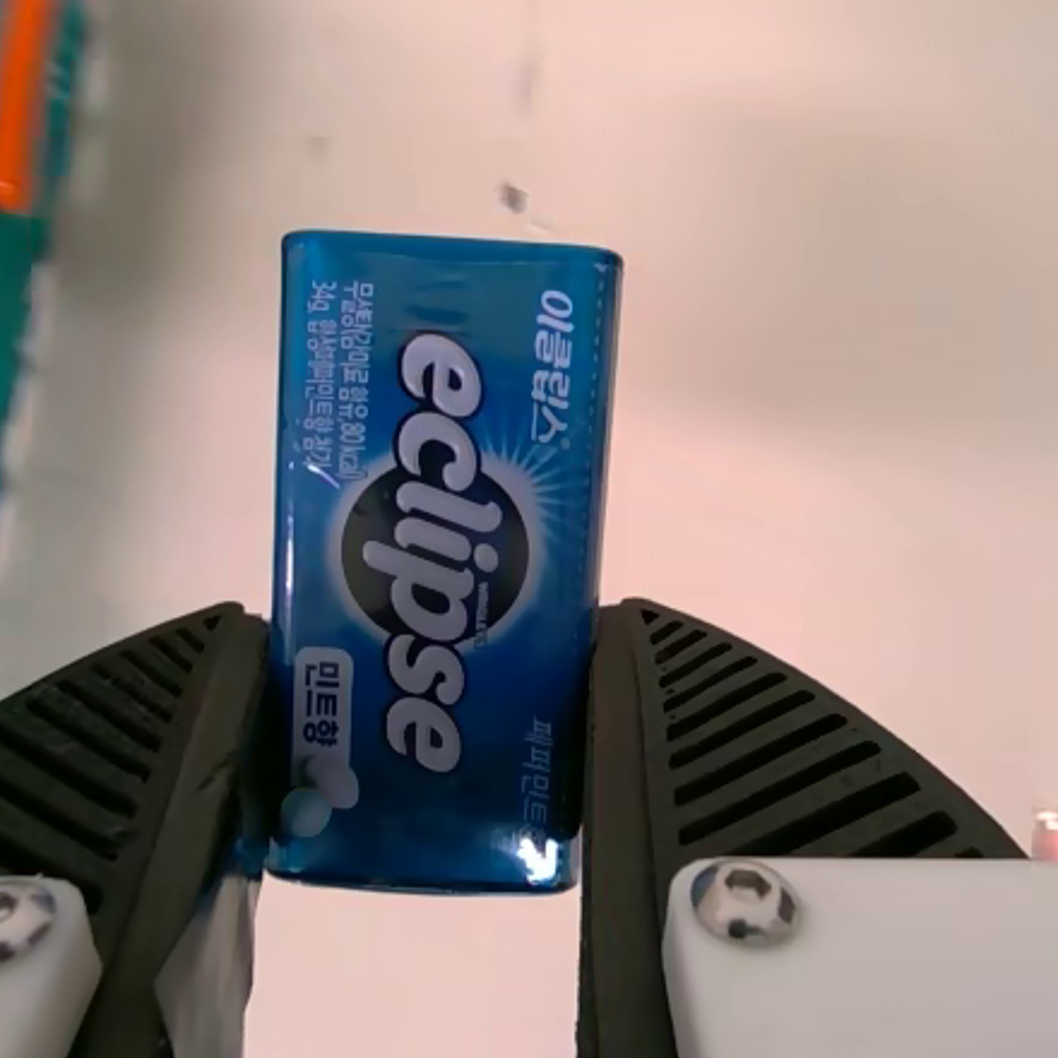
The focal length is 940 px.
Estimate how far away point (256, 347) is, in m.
0.27
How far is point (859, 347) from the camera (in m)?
0.28
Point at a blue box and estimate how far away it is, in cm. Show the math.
Pixel: (448, 361)
Endpoints: (417, 888), (453, 240)
Size in pixels = √((453 − 417)² + (888 − 240)²) = 649 px
Actual size ≈ 7.6 cm
Distance = focal length × actual size ÷ size in pixels = 940 × 7.6 ÷ 649 = 11.0 cm
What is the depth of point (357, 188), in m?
0.27
